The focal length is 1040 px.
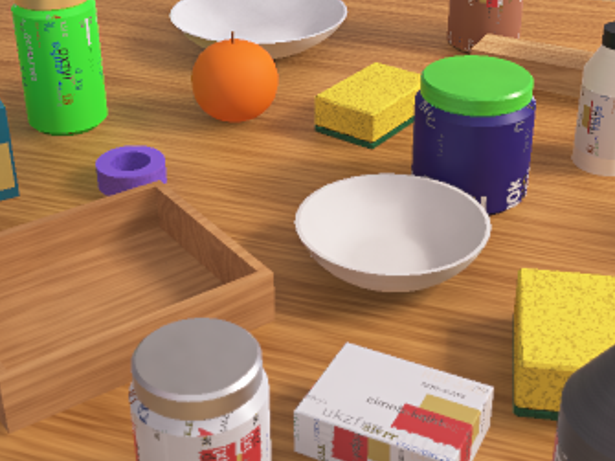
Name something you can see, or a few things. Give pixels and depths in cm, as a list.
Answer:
- bowl (261, 15): 112.0 cm

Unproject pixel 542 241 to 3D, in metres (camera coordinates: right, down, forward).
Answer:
(0.168, 0.008, 0.744)

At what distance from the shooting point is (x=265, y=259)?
0.727 metres

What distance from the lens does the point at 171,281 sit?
69.9 cm

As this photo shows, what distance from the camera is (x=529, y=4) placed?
1171 mm

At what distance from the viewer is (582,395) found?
417 millimetres

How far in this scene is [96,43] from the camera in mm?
871

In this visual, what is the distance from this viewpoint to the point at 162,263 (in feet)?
2.356

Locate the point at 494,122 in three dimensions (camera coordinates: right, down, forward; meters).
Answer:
(0.132, -0.076, 0.729)

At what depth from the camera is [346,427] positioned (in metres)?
0.540

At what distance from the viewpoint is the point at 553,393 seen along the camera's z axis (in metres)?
0.575
